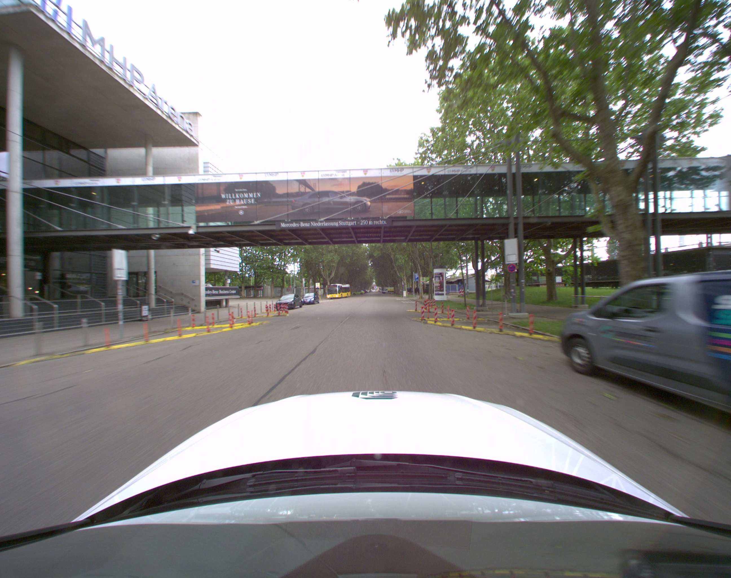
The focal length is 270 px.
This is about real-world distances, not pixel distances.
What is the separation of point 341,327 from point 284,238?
9.28 meters

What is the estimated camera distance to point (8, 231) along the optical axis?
15.0m

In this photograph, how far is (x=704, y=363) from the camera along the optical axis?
3183 mm

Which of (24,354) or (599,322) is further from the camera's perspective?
(24,354)

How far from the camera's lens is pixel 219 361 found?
633 centimetres

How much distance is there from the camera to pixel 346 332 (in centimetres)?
998

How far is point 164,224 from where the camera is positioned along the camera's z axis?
15.0 m

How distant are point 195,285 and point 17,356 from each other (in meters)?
16.2

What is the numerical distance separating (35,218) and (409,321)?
20481mm

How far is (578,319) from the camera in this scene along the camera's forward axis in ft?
17.0

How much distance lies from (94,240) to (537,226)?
2557cm

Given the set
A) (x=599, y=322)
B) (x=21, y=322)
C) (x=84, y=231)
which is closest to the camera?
(x=599, y=322)

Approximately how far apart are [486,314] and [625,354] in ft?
41.6

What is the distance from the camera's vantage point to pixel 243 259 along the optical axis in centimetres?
6164

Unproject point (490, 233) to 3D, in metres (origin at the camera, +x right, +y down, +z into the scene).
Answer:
(7.50, -3.32, 17.13)

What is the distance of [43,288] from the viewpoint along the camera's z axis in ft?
63.8

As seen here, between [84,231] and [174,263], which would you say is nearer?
[84,231]

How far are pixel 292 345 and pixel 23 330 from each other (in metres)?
14.2

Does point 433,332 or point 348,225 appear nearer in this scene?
point 433,332

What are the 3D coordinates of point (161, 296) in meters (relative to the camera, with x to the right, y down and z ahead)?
(-18.27, 0.76, 23.91)

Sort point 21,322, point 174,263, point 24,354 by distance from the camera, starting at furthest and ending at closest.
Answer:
point 174,263, point 21,322, point 24,354

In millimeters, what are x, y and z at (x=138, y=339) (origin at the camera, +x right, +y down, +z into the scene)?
(-9681, 2164, 11412)

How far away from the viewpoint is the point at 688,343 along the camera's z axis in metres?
3.29
